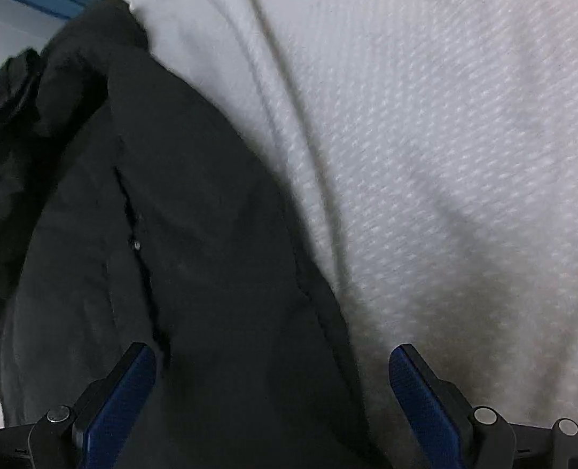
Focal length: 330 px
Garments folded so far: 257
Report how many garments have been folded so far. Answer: 257 garments
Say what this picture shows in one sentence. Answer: A crumpled piece of black fabric lies against a pale, textured cloth, with parts of a dark gripper visible along the bottom edge.
Which is nearer to us in this shot, pixel (306, 82) or pixel (452, 205)? Answer: pixel (452, 205)
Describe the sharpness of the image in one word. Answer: Blurry
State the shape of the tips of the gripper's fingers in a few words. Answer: Rounded at the ends
In terms of depth, which comes first from the camera: pixel (246, 66) or pixel (239, 204)? Answer: pixel (239, 204)
